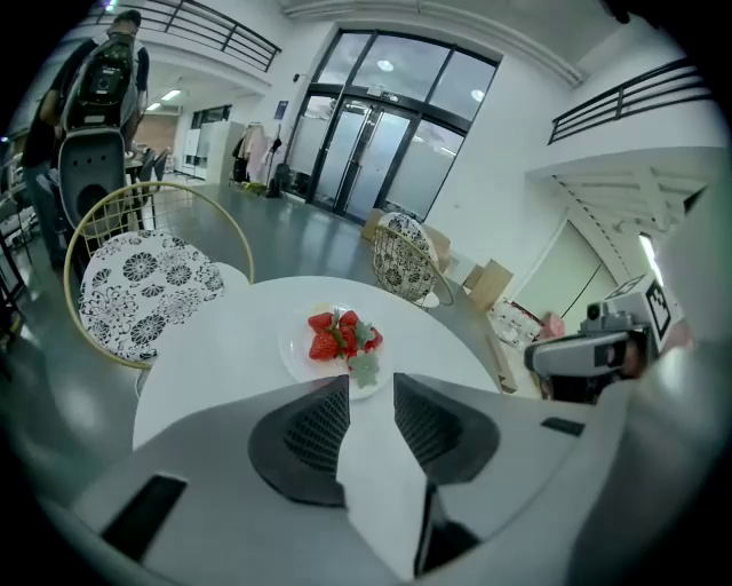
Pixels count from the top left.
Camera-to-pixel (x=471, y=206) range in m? 2.61 m
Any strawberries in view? yes
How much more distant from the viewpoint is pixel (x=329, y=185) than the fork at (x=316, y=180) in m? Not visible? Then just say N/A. N/A
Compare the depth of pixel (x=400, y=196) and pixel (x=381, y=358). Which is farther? pixel (x=400, y=196)
